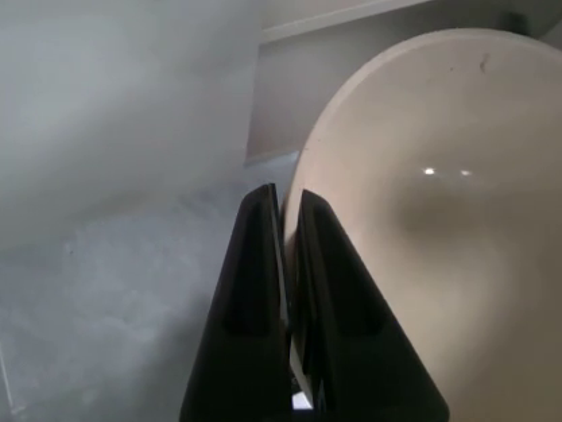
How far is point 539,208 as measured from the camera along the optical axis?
7.11 inches

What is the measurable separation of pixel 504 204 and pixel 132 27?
233 mm

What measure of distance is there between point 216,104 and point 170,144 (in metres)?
0.088

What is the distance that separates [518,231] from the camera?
184 millimetres

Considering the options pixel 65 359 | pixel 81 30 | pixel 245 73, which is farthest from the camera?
pixel 65 359

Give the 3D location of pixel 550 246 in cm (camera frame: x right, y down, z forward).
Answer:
(10.6, 1.4, 17.9)

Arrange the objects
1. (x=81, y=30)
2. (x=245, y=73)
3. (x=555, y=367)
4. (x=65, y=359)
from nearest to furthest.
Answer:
(x=555, y=367)
(x=81, y=30)
(x=245, y=73)
(x=65, y=359)

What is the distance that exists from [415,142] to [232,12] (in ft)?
0.599

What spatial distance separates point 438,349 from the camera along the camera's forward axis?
0.563ft

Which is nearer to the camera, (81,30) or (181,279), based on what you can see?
(81,30)

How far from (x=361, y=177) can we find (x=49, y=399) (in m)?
0.691

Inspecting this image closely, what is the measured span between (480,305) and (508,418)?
43mm

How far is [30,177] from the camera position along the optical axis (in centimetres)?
42.6

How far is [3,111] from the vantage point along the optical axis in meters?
0.303

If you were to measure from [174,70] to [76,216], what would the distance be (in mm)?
361

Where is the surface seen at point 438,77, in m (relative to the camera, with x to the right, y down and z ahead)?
(0.053, -0.045, 0.153)

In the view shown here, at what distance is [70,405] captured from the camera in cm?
65.3

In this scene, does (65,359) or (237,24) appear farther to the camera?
(65,359)

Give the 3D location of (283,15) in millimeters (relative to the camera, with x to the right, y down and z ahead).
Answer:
(1, -171, 388)

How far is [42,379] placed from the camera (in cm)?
65.0

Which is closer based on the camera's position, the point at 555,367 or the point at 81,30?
the point at 555,367

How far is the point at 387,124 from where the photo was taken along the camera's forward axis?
0.161 metres

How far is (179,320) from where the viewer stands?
70.1 cm
